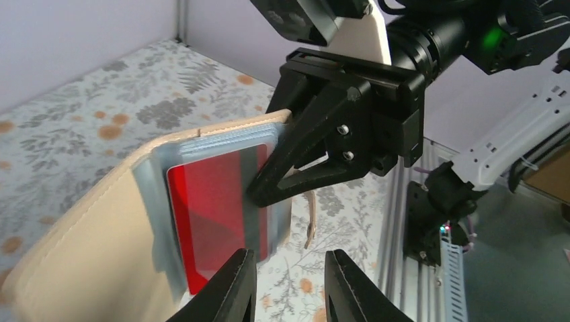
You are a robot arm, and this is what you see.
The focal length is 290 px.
Pick the red credit card as your reference: is the card holder at [99, 272] to the left or to the right in the frame?
left

Does the card holder at [99, 272] have to move farther from or closer to the camera to get to the red credit card?
farther

Based on this camera view, which vertical direction (down or up) decreases the gripper's distance from the card holder at [99, 272]?
down

